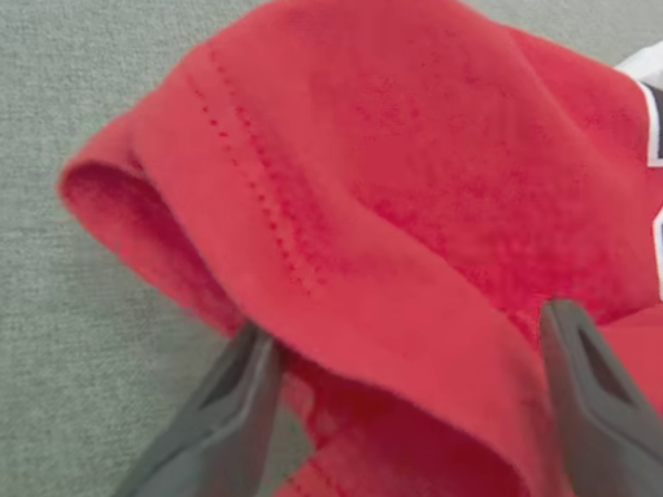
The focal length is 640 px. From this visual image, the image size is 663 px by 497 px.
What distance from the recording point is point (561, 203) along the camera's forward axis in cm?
14.4

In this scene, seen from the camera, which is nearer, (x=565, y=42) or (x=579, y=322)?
(x=579, y=322)

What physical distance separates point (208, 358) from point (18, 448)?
40 mm

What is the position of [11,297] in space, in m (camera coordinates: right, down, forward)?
(-0.067, 0.011, 0.139)

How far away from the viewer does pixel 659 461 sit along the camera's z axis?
68 mm

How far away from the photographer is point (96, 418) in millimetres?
128

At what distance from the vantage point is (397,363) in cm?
9.7

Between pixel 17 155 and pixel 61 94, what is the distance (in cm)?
2.6

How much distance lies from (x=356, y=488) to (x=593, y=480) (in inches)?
1.75

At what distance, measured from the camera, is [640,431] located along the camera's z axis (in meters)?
0.07

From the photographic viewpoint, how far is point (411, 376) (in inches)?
3.75

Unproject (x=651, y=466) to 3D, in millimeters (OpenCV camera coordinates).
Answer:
(38, 26, 68)

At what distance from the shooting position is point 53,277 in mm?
144

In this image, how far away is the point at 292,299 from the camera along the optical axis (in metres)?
0.10

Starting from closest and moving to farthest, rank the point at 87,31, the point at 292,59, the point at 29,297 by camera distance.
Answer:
the point at 292,59 < the point at 29,297 < the point at 87,31

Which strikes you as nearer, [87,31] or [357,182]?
[357,182]

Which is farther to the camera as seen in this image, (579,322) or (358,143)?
(358,143)

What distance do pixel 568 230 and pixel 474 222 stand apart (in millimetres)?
28

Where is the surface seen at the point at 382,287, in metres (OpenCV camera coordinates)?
(0.009, 0.007, 0.109)

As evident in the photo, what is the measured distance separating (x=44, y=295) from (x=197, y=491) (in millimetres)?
84

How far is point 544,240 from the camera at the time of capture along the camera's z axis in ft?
0.47

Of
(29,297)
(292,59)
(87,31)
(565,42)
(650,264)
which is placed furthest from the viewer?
(565,42)

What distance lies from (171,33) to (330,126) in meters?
0.11
